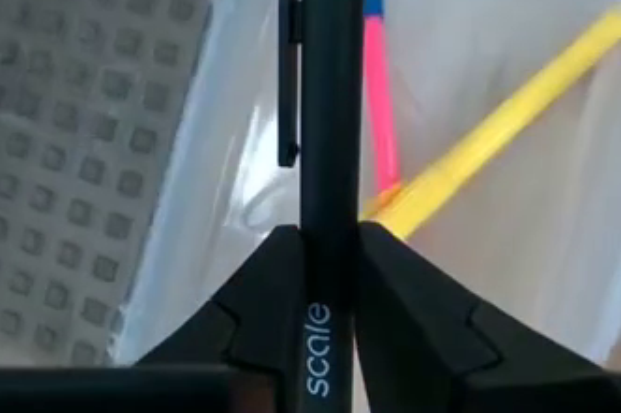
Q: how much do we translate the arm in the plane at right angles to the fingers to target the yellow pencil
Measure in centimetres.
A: Shift it 6.5cm to the right and 0.1cm up.
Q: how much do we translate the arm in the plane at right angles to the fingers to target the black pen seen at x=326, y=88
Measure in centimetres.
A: Shift it 0.2cm to the left and 3.2cm up.
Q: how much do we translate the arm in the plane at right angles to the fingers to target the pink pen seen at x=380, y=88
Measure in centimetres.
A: Shift it 2.4cm to the right and 0.6cm up.
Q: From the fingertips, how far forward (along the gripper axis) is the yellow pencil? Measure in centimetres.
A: Estimated 8.5cm.
